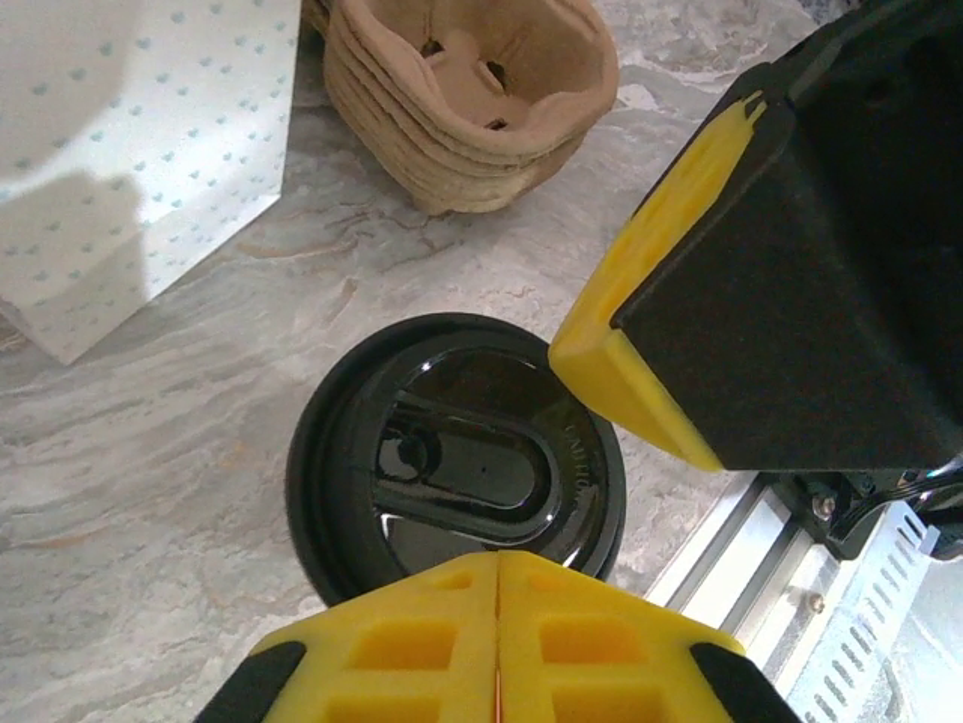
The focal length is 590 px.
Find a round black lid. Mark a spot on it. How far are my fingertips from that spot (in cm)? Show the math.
Where the fingertips would meet: at (497, 584), depth ≈ 9.3 cm
Round black lid: at (452, 467), depth ≈ 13.4 cm
Forward = object depth - fingertip depth = 13.4 - 9.3 = 4.1 cm
Right of the fingertips ≈ -1.0 cm
Down from the fingertips ≈ -1.1 cm
Straight-line distance = √(forward² + right² + down²) = √(4.1² + (-1.0)² + (-1.1)²) = 4.4 cm
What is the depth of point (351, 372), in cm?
14.0
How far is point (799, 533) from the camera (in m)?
0.324
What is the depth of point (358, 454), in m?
0.126
